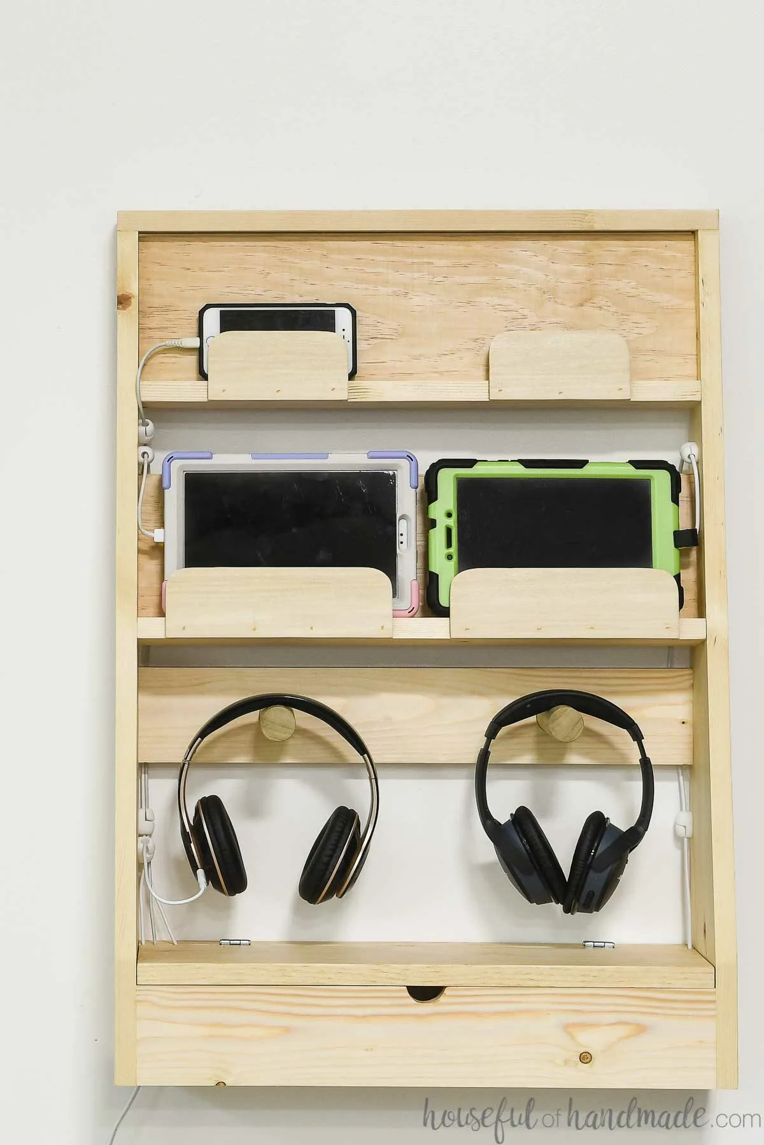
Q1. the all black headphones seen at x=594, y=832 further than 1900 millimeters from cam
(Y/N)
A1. N.

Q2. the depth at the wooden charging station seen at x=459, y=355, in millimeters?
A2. Roughly 1238 millimeters.

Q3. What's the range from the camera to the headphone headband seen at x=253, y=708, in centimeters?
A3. Roughly 117.6 centimeters.

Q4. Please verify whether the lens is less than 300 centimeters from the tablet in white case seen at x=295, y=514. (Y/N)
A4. Y.

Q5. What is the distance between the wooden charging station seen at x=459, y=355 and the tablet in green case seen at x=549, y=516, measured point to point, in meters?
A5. Roughly 0.168 meters.

